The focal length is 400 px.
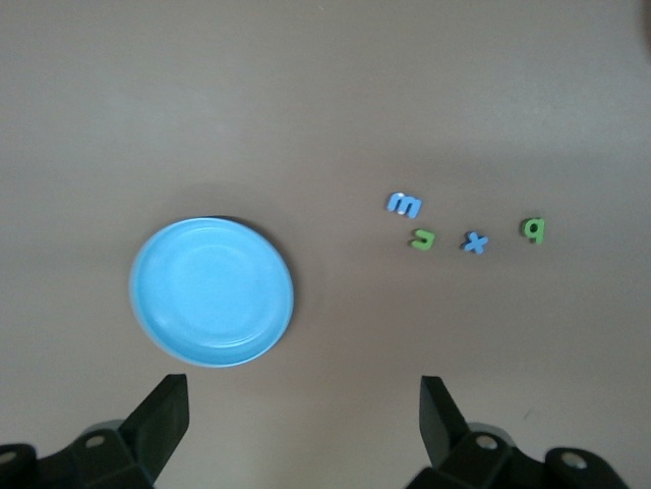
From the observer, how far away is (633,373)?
0.55 metres

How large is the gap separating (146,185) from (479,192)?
40.5 cm

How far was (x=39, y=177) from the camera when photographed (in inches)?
18.61

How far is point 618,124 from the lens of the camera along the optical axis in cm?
46.2

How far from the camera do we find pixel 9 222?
0.49 metres

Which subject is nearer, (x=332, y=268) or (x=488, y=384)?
(x=332, y=268)

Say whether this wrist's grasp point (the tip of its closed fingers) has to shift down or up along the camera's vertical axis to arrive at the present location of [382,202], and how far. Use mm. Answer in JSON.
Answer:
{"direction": "up", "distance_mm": 119}

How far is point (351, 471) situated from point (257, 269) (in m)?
0.34

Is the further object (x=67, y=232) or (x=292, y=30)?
(x=67, y=232)

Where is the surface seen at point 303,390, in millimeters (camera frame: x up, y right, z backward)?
(-199, -35, -553)

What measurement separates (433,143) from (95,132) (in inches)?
15.72

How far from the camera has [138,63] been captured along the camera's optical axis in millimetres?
440

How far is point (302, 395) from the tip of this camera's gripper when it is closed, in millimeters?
418

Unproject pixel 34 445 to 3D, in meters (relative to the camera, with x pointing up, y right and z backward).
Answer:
(-0.289, -0.433, -0.575)

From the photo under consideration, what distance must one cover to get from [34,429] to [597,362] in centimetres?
80.9

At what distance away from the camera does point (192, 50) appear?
0.44 meters

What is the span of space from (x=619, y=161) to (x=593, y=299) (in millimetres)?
179

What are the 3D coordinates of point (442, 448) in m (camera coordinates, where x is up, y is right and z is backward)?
(-0.061, 0.035, -0.120)

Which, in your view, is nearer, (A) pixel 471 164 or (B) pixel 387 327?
(A) pixel 471 164

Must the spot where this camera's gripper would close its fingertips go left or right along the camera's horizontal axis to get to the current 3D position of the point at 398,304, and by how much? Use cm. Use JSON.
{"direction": "right", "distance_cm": 10.2}

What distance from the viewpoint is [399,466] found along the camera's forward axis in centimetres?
58.9

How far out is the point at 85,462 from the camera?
0.10 meters

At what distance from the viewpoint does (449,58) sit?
0.44 metres

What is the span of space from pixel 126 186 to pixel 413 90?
0.36 meters

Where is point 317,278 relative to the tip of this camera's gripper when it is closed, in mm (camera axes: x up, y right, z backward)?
(24, -4, -345)

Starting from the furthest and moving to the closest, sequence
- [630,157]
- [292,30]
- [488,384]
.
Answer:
1. [488,384]
2. [630,157]
3. [292,30]

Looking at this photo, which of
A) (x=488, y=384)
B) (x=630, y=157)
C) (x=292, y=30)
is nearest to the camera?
(x=292, y=30)
